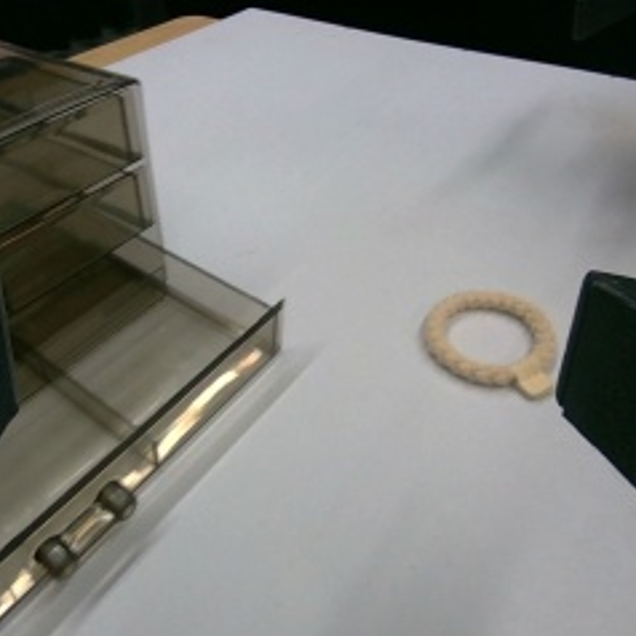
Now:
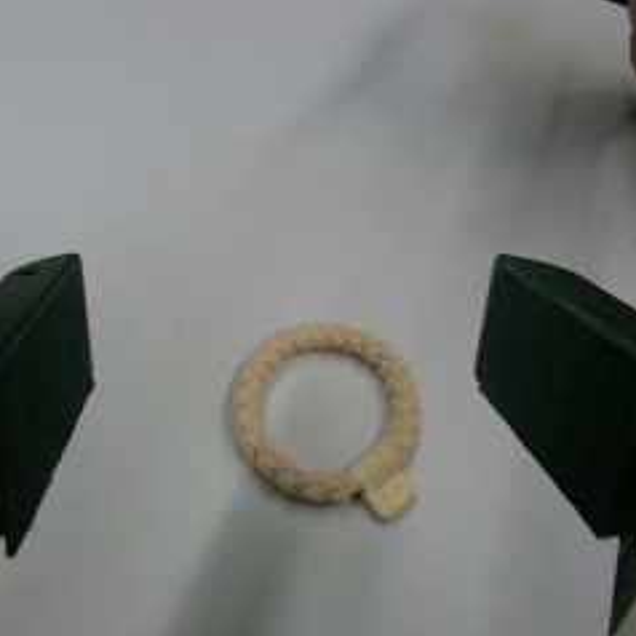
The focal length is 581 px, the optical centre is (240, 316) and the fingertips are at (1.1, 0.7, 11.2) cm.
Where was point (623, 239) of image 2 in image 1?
out of view
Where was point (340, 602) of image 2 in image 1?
[503, 435]
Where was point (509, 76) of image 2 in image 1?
[620, 151]
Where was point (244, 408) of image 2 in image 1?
[434, 330]
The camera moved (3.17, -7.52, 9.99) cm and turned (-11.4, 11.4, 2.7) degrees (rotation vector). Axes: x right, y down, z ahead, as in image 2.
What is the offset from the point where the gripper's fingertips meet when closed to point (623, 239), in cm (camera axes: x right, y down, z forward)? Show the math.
In image 1: out of view, so can't triangulate
Estimated depth ≈ 23.3 cm
Right of the camera ≈ 15.6 cm
Down from the camera ≈ -3.2 cm
From the fingertips = (right, down, depth) − fingertips = (15.6, -3.2, 23.3) − (1.1, 0.7, 11.2) = (14.5, -3.9, 12.1) cm
Between the fingers? no
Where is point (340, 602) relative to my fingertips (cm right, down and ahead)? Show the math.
In image 1: (503, 435)
Lens distortion: small
Corrected for the turn = (503, 435) rotated by (11.4, -11.4, -2.7) degrees = (372, 305)
Shift in y = 305 − 602 = -297 px
Pixels from centre = 305 − 316 = -11 px
Depth = (focal length × move down − pixels from centre × move ahead) ÷ shift = (581 × (-7.52) − (-11) × 9.99) ÷ (-297) = (-4369.12 − (-109.89)) ÷ (-297) = -4259.23 ÷ (-297) = 14.3 cm
Right of the camera = (x − centre x) × depth ÷ focal length = (340 − 240) × 14.3 ÷ 581 = 2.5 cm
Down from the camera = (y − centre y) × depth ÷ focal length = (602 − 316) × 14.3 ÷ 581 = 7.0 cm
From the fingertips = (right, down, depth) − fingertips = (2.5, 7.0, 14.3) − (1.1, 0.7, 11.2) = (1.4, 6.3, 3.1) cm
Between the fingers? no
